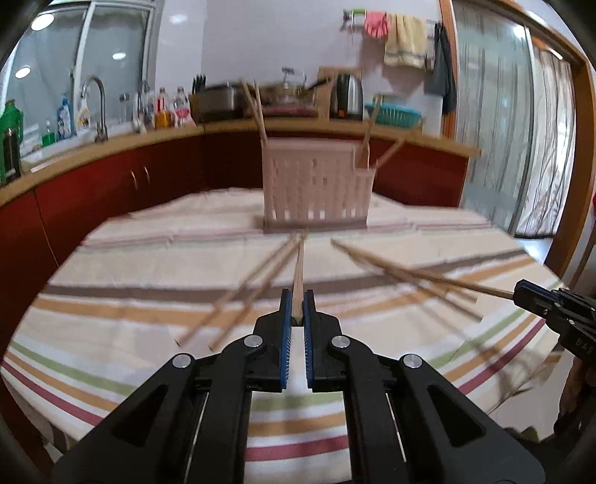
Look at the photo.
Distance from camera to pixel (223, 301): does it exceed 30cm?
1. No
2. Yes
1
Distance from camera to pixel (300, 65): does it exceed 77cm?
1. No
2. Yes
2
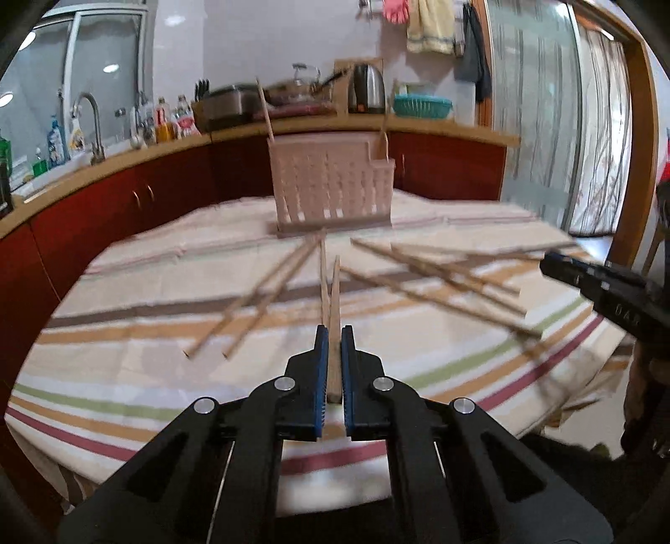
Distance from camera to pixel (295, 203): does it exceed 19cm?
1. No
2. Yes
2
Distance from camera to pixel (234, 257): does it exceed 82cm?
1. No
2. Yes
1
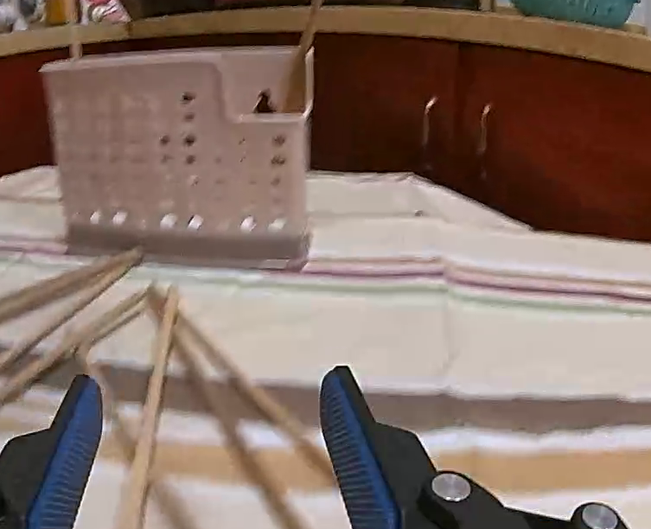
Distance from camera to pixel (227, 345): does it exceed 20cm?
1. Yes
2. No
1
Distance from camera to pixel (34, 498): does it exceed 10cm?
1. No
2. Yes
1
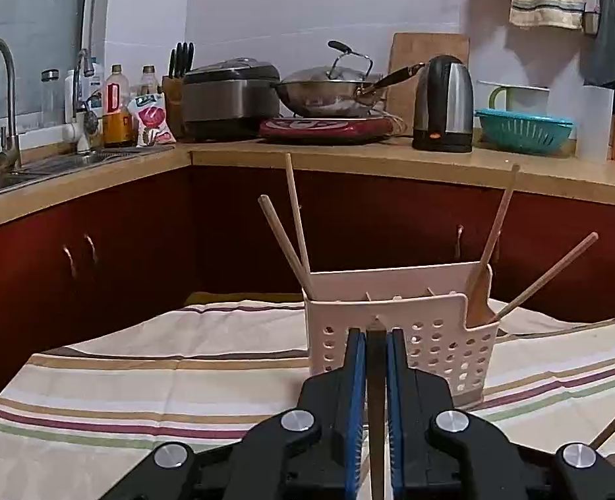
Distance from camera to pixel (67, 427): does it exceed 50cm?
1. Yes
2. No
2
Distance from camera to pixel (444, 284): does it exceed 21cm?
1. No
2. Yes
2
